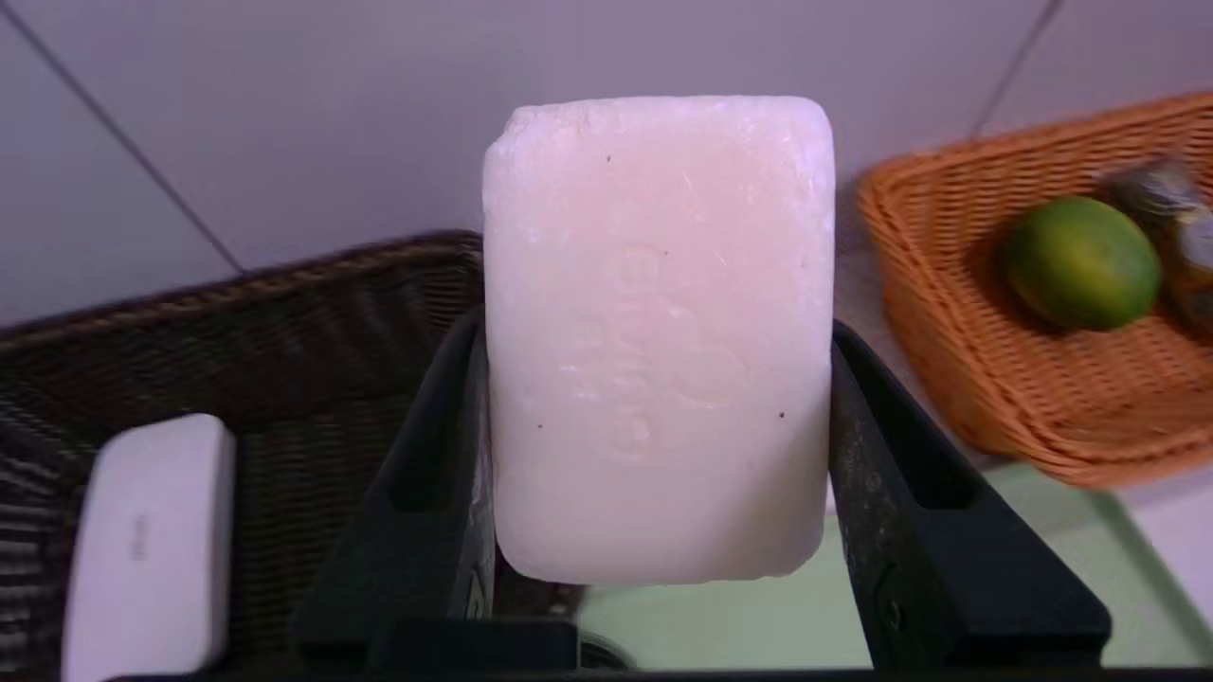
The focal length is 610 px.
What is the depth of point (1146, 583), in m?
0.31
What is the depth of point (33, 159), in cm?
22.3
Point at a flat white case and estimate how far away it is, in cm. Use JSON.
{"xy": [148, 550], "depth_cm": 28.7}
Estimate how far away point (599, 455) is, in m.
0.11
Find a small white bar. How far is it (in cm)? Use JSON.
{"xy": [660, 342], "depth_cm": 10.9}
